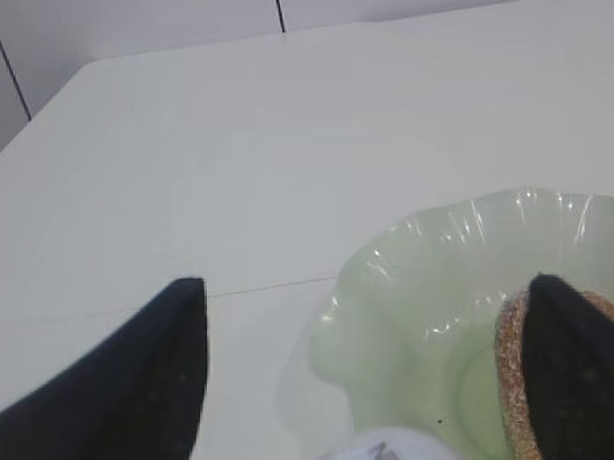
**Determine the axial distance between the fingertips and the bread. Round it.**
roughly 5 in

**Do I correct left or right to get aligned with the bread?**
right

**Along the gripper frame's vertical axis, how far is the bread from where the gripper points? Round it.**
down by 4 in

